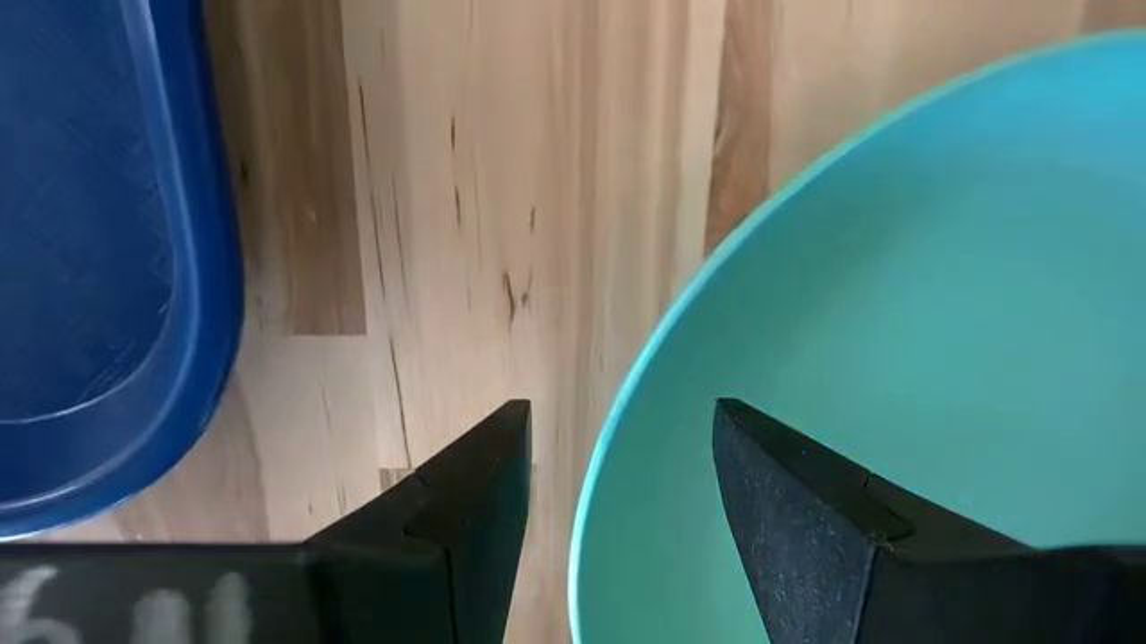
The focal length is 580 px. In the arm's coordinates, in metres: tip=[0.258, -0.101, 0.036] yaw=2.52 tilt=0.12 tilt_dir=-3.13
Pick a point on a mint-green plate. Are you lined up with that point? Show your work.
Mint-green plate: pixel (914, 310)
Going straight down, the gripper lands at: (595, 344)
Offset right in the image ≈ 0.093 m
Offset up in the image ≈ 0.006 m
Image right, in the arm's axes = (cos(yaw), sin(yaw)) = (cos(2.52), sin(2.52)) = (-0.813, 0.582)
Image up, in the arm's axes = (-sin(yaw), cos(yaw)) = (-0.582, -0.813)
Move = offset right × image right + offset up × image up = 0.093 × (-0.813, 0.582) + 0.006 × (-0.582, -0.813) = (-0.079, 0.049) m
Target = tip + move = (0.258, -0.101) + (-0.079, 0.049) = (0.179, -0.052) m
Length of the move = √((-0.079)² + 0.049²) = 0.093 m
Lined up (within 0.02 m)? 0.093 ≥ 0.02, so no
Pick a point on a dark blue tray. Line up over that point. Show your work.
Dark blue tray: pixel (120, 267)
Going straight down, the gripper lands at: (595, 344)
Offset right in the image ≈ -0.114 m
Offset up in the image ≈ 0.025 m
Image right, in the arm's axes = (cos(yaw), sin(yaw)) = (cos(2.52), sin(2.52)) = (-0.813, 0.582)
Image up, in the arm's axes = (-sin(yaw), cos(yaw)) = (-0.582, -0.813)
Move = offset right × image right + offset up × image up = -0.114 × (-0.813, 0.582) + 0.025 × (-0.582, -0.813) = (0.078, -0.087) m
Target = tip + move = (0.258, -0.101) + (0.078, -0.087) = (0.336, -0.188) m
Length of the move = √(0.078² + (-0.087)²) = 0.117 m
Already lined up (within 0.02 m)? 0.117 ≥ 0.02, so no
